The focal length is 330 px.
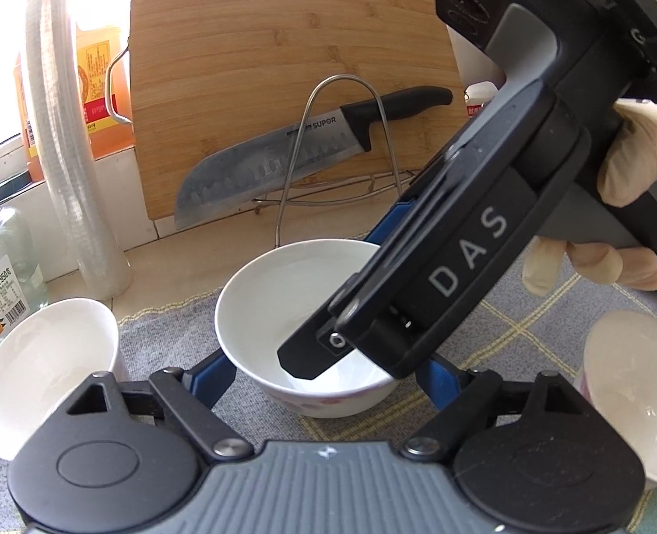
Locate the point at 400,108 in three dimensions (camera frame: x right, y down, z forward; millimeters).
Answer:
(66, -147, 273)

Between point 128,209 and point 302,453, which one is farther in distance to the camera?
point 128,209

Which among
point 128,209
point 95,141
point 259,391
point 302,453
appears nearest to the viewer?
point 302,453

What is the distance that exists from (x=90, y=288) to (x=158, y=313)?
0.07m

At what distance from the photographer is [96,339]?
0.482 ft

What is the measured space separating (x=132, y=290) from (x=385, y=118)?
0.27 meters

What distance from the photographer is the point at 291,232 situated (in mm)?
308

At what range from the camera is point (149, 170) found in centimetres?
22.0

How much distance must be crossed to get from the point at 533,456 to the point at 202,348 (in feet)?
0.62

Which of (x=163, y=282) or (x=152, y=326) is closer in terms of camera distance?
(x=152, y=326)

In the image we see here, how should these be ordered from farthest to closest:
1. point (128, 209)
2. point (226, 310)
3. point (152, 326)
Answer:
point (128, 209)
point (152, 326)
point (226, 310)

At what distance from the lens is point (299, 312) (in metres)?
0.18

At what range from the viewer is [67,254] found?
0.849ft

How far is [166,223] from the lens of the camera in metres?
0.31

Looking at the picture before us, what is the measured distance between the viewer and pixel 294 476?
0.170ft

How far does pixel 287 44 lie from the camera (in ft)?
0.80

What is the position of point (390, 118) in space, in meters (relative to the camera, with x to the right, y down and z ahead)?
(0.057, -0.137, 0.276)

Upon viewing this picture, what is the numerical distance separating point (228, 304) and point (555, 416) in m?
0.14

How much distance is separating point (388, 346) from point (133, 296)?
246mm

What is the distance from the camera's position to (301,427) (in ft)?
0.50

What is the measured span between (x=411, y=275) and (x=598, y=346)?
130mm

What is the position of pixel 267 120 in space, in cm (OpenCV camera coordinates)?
(-5.0, -12.2, 24.9)
